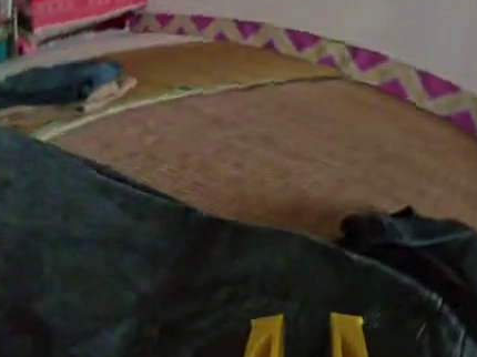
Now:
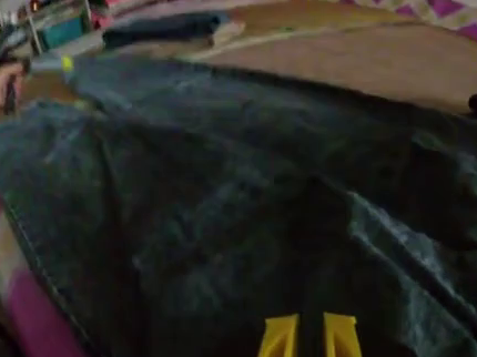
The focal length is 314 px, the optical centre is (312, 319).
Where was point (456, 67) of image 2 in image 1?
[356, 141]
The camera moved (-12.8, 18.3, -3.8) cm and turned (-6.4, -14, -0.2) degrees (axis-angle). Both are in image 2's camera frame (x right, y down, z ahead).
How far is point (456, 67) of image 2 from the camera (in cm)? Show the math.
Same point in image 1: (356, 141)
Lens distortion: too large to triangulate
Depth ≈ 66.8 cm
